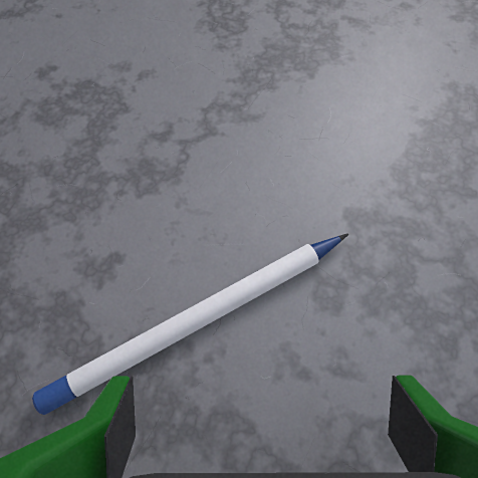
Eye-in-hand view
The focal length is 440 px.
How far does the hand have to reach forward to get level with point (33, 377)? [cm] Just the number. 3.9
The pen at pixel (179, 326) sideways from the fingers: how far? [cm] left 2.9
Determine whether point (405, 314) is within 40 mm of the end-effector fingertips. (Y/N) N.
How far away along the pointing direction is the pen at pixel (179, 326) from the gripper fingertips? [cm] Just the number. 4.0
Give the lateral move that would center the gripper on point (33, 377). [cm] left 8.7
